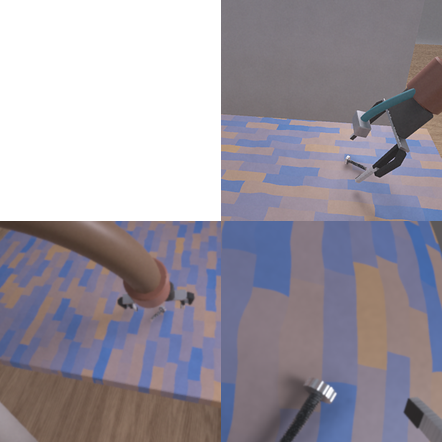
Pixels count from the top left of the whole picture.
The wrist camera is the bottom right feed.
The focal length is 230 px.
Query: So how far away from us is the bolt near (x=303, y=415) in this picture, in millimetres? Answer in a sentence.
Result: The bolt near (x=303, y=415) lies at roughly 119 millimetres from the camera.
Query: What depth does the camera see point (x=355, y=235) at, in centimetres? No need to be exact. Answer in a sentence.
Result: From where the picture was taken, point (x=355, y=235) is about 20 centimetres away.
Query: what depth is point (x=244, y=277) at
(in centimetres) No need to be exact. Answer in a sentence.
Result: The distance from the camera to point (x=244, y=277) is 14 centimetres.
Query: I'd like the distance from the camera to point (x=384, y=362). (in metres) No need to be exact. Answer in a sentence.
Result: Along the camera's viewing axis, point (x=384, y=362) is 0.17 metres out.
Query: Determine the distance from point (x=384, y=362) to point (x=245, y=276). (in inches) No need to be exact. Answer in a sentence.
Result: Measured point to point, point (x=384, y=362) and point (x=245, y=276) are 5 inches apart.
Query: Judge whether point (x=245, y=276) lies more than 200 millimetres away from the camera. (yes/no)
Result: No.
